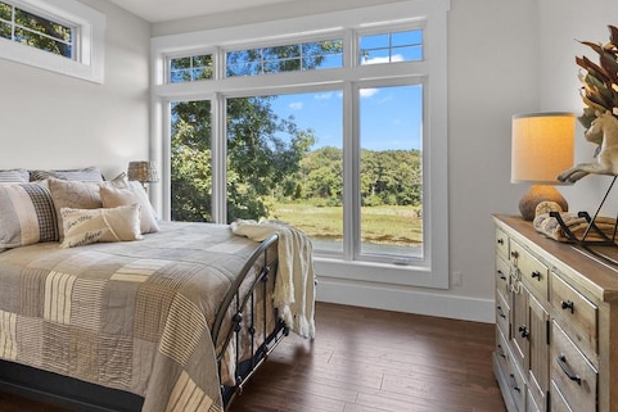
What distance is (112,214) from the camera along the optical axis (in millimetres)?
2318

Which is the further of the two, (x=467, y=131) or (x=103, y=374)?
(x=467, y=131)

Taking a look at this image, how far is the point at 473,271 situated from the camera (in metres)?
3.30

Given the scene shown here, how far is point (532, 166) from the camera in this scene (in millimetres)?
2002

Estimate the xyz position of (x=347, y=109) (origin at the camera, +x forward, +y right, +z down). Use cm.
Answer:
(359, 36, -92)

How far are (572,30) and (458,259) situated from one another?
1.84m

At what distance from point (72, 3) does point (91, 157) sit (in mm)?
1343

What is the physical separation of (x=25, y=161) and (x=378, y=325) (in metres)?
3.04

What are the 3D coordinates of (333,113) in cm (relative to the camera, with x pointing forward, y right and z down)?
(368, 23, -91)

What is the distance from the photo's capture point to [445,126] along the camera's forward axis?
3.26 m

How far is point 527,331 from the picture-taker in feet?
5.42

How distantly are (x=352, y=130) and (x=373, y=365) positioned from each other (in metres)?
2.06

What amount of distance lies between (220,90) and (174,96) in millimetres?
616

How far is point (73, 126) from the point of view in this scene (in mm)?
3154

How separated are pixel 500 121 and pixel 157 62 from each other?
348 centimetres

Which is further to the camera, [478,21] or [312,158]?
[312,158]

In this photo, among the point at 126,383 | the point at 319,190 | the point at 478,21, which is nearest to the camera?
the point at 126,383

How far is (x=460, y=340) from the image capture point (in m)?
2.89

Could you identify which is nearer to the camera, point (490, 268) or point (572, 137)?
point (572, 137)

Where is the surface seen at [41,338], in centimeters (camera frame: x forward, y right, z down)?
(168, -122, 60)

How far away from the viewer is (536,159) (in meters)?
1.99

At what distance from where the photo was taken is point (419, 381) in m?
2.31

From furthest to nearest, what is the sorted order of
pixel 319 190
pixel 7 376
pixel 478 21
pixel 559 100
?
1. pixel 319 190
2. pixel 478 21
3. pixel 559 100
4. pixel 7 376
